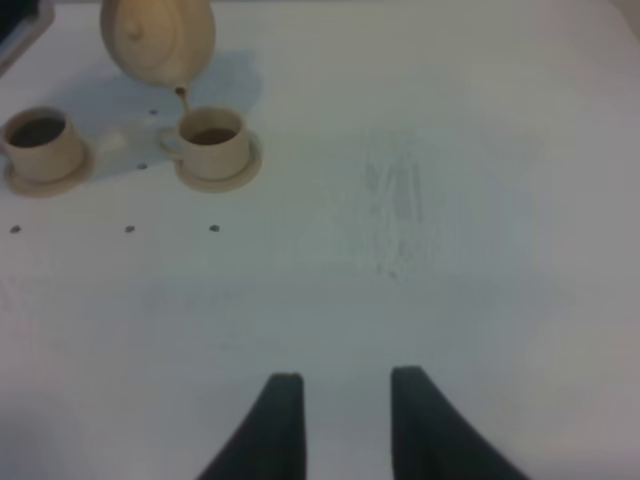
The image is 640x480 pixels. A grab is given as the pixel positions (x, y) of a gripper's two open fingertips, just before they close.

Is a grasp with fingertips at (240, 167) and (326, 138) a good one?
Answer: No

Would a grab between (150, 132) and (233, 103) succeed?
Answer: No

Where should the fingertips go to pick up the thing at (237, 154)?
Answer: [[162, 160], [262, 150]]

